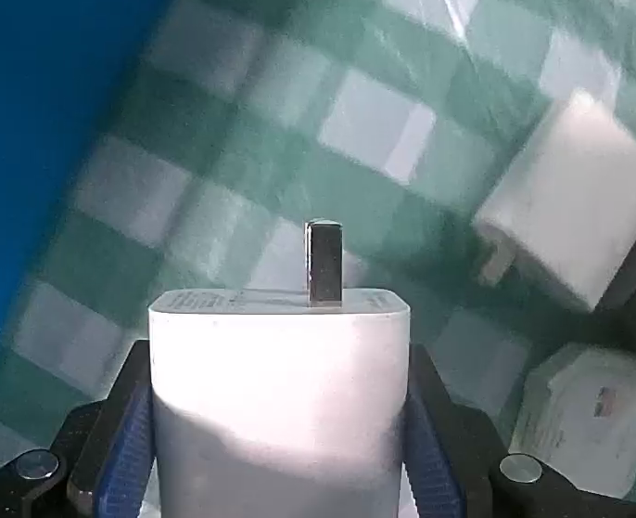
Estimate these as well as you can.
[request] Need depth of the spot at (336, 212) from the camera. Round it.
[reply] ~0.20 meters
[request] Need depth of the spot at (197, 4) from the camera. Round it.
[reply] ~0.20 meters
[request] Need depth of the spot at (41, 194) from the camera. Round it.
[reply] ~0.17 meters
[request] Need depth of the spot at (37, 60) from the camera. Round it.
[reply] ~0.13 meters
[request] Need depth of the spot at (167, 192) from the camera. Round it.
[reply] ~0.20 meters
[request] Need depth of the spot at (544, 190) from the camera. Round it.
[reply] ~0.17 meters
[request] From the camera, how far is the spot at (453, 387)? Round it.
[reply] ~0.20 meters
